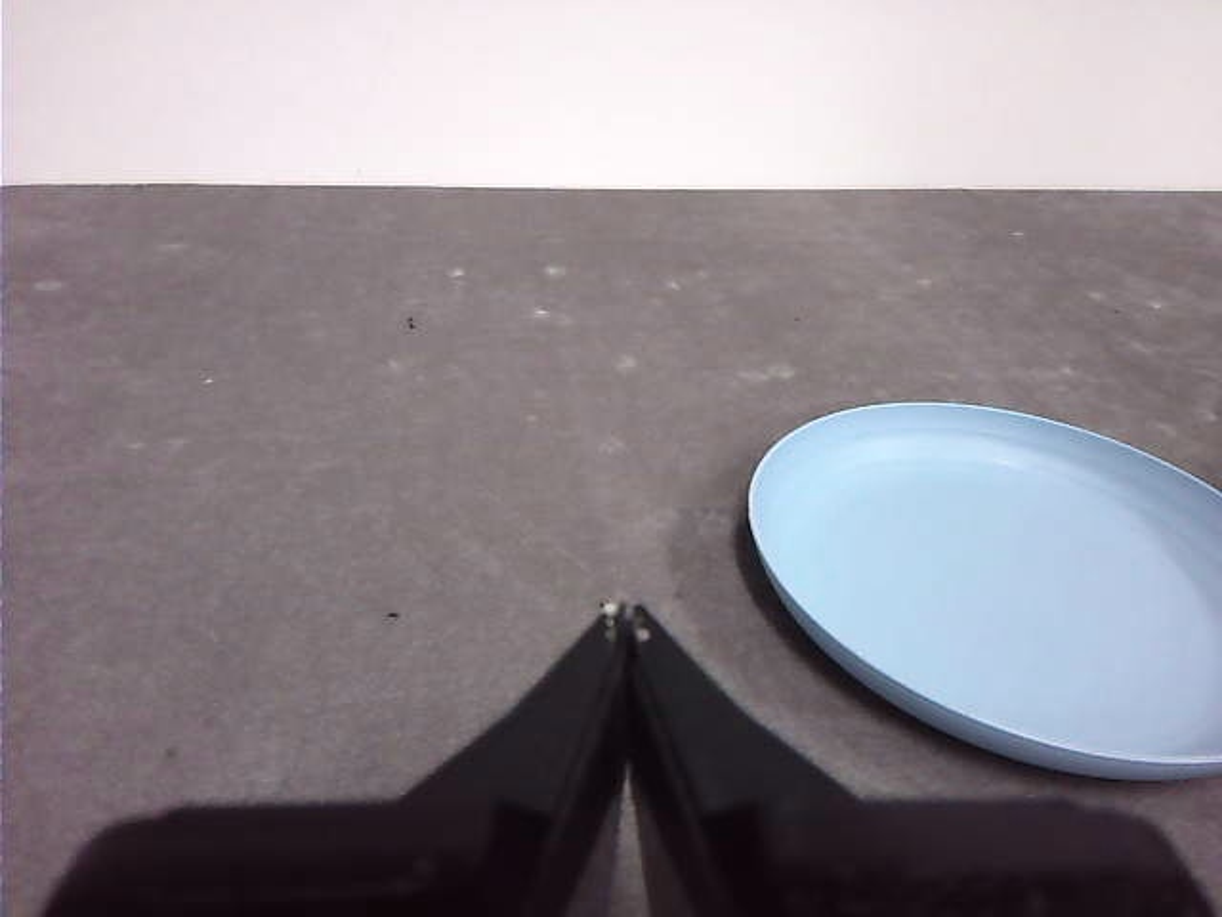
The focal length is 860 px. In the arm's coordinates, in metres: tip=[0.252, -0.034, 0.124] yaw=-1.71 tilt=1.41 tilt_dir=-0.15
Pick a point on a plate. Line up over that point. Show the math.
Plate: pixel (1012, 572)
Where the gripper would land: below the image
Gap right in the image: about 0.154 m
Gap up in the image: about 0.164 m
Image right, in the arm's axes = (cos(yaw), sin(yaw)) = (cos(-1.71), sin(-1.71)) = (-0.139, -0.990)
Image up, in the arm's axes = (-sin(yaw), cos(yaw)) = (0.990, -0.139)
Move = gap right * image right + gap up * image up = 0.154 * (-0.139, -0.990) + 0.164 * (0.990, -0.139) = (0.141, -0.175) m
Goal = tip + move = (0.252, -0.034) + (0.141, -0.175) = (0.393, -0.209) m
Distance to move = sqrt(0.141^2 + (-0.175)^2) = 0.225 m
Lined up already (within 0.02 m)? 0.225 >= 0.02, so no
